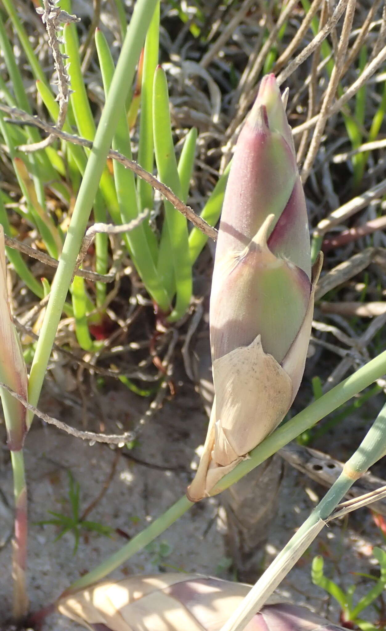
The depth of the small green shoot located at column 74, row 517 is 10.1 cm.
